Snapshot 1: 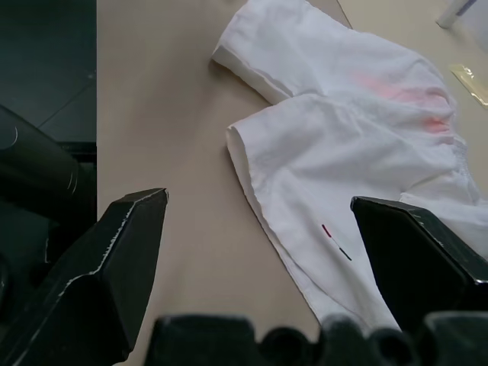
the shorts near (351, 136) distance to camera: 12 inches
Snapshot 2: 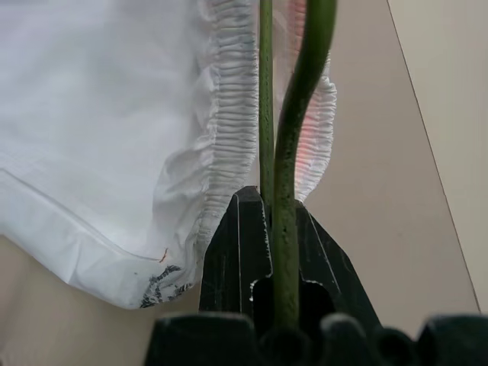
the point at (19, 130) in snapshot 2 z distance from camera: 6 inches
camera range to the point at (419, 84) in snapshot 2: 12 inches
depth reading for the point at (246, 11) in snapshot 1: 14 inches
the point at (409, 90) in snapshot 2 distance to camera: 12 inches
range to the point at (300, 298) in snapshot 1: 9 inches
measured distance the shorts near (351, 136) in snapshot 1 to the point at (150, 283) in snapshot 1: 11 inches
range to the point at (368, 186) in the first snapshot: 12 inches
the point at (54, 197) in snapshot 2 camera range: 6 inches
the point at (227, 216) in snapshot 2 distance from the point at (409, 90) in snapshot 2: 12 inches
